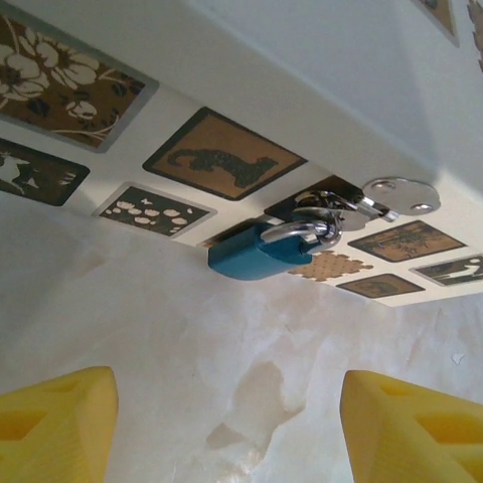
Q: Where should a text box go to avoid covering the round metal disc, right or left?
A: Left.
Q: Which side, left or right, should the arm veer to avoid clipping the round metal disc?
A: Left.
